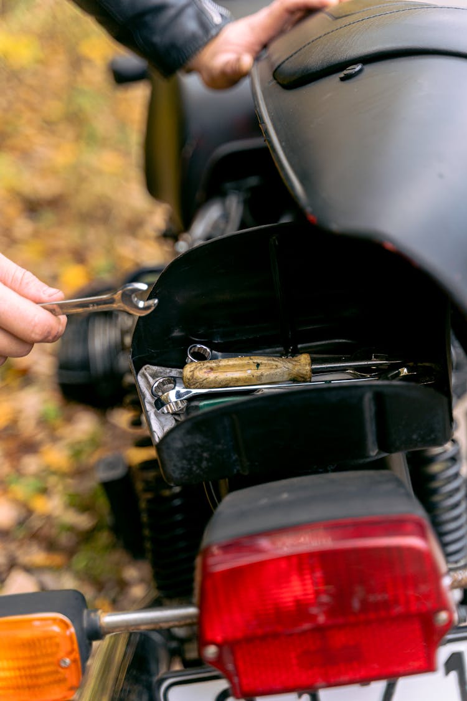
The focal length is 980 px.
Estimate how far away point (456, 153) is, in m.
0.58
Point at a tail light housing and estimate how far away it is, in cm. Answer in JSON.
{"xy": [321, 584], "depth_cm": 55.5}
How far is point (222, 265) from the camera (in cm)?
67.6
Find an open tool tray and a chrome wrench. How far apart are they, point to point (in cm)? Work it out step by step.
Open tool tray: pixel (299, 319), depth ≈ 69.4 cm
Chrome wrench: pixel (180, 394), depth ≈ 67.9 cm
Offset across the image ≈ 9.9 cm
Depth offset = 69.4 − 67.9 = 1.5 cm
Straight-line distance = √(offset across the image² + depth offset²) = √(9.9² + 1.5²) = 10.0 cm
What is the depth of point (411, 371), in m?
0.66
